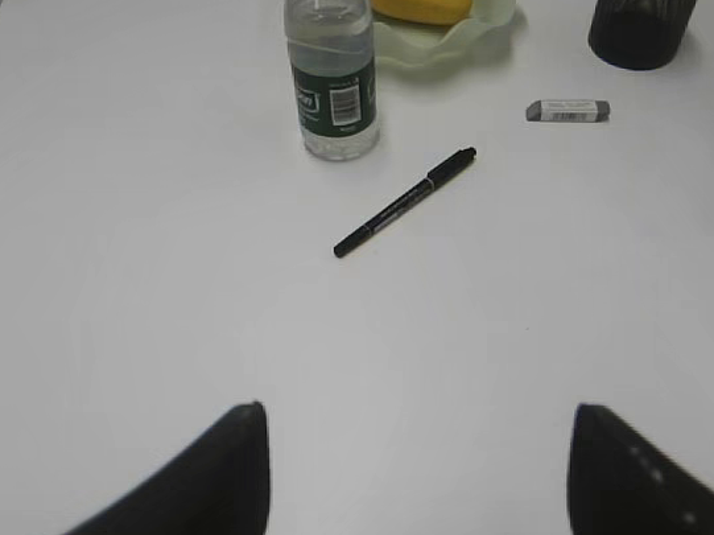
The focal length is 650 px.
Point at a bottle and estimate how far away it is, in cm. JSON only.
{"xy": [327, 15], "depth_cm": 41.5}
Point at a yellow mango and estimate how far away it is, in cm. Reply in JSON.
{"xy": [433, 3], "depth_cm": 57.1}
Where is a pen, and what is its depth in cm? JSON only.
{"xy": [438, 177], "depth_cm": 47.7}
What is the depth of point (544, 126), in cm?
52.4
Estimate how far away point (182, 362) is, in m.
0.396
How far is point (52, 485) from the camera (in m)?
0.352
